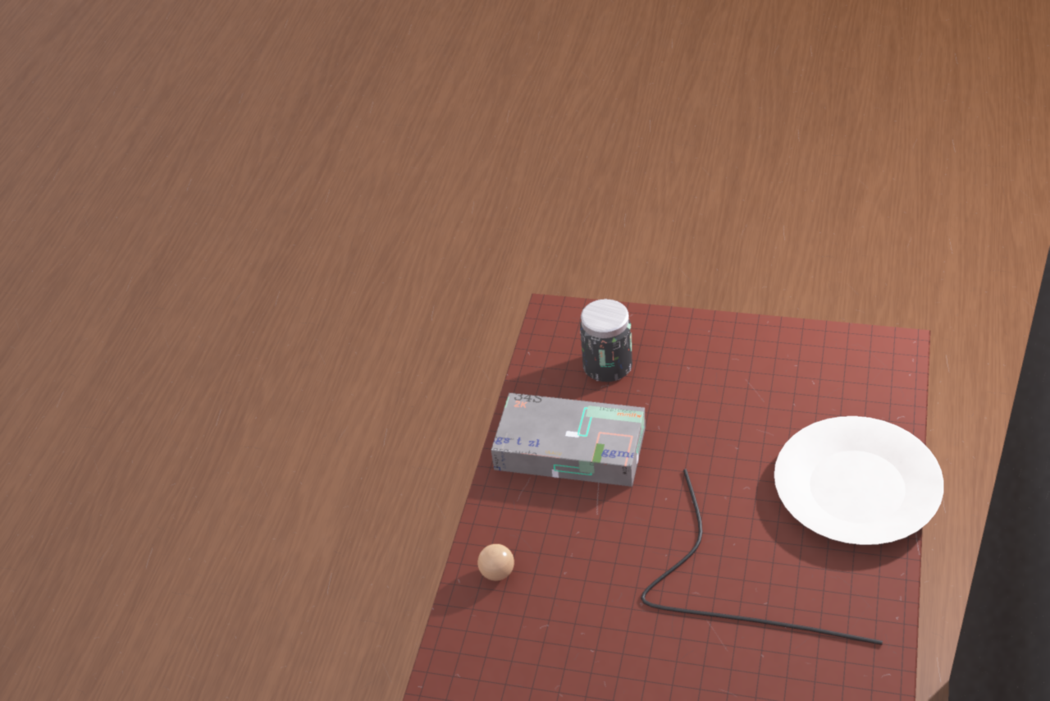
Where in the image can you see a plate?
(859, 480)

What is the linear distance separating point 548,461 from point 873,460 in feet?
1.32

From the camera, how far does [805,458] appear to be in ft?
5.86

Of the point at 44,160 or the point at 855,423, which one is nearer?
the point at 855,423

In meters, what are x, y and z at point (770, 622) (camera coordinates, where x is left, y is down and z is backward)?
(-0.279, 0.308, -1.629)

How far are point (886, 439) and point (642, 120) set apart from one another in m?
2.09

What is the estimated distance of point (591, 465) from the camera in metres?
1.78

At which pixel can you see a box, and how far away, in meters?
[569,439], 1.801 meters

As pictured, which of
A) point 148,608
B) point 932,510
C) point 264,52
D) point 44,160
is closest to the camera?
point 932,510

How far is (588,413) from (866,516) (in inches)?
14.40

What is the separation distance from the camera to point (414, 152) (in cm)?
373.4

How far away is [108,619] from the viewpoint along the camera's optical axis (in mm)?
2766

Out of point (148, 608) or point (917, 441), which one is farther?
point (148, 608)

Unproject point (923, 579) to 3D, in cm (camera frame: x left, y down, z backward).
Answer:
(-74.2, 42.7, -267.5)

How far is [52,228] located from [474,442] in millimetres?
1353

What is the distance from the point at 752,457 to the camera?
180.7 centimetres

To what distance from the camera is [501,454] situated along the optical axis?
180.2 cm

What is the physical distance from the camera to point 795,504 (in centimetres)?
173.0

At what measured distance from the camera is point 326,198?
362.9 cm
